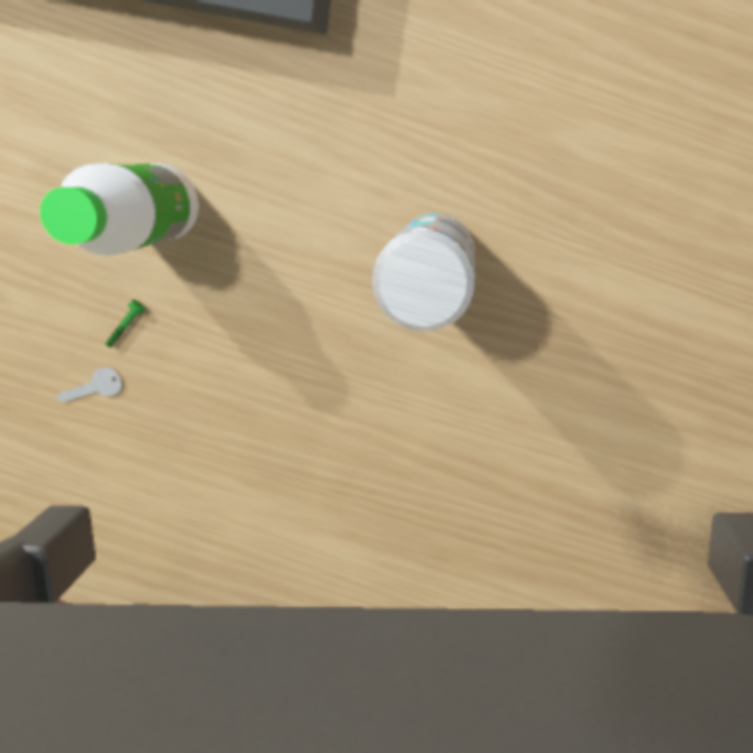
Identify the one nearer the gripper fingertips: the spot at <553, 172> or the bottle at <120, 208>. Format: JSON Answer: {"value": "bottle at <120, 208>"}
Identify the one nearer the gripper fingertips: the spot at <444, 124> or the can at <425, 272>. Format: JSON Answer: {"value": "can at <425, 272>"}
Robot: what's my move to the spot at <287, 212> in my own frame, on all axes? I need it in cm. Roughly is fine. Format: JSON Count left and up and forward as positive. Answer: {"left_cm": 11, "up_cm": 3, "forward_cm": 41}
